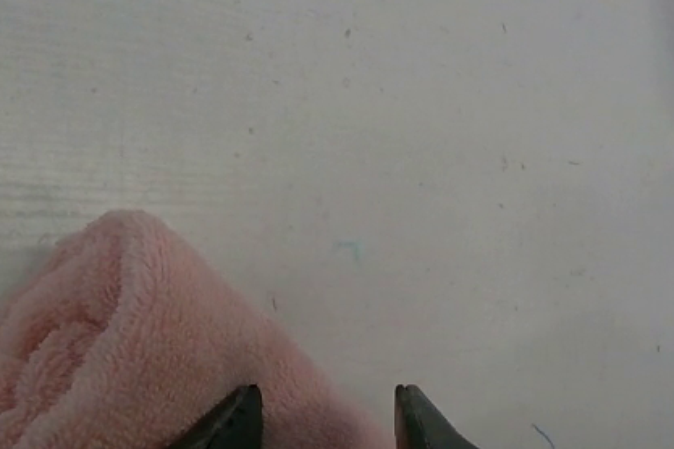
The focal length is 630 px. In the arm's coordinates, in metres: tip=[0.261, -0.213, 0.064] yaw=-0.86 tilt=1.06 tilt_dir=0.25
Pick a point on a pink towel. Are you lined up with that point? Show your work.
Pink towel: at (128, 336)
Where the gripper would land if it went straight down: (299, 392)
Gap right in the picture ~ -0.044 m
Gap up in the picture ~ 0.014 m
Picture right, in the arm's axes = (cos(yaw), sin(yaw)) = (cos(-0.86), sin(-0.86)) = (0.652, -0.758)
Picture up, in the arm's axes = (-sin(yaw), cos(yaw)) = (0.758, 0.652)
Move = gap right * picture right + gap up * picture up = -0.044 * (0.652, -0.758) + 0.014 * (0.758, 0.652) = (-0.018, 0.042) m
Goal = tip + move = (0.261, -0.213) + (-0.018, 0.042) = (0.243, -0.171) m
Length of the move = sqrt((-0.018)**2 + 0.042**2) = 0.046 m
Lined up (within 0.02 m)? 0.046 >= 0.02, so no
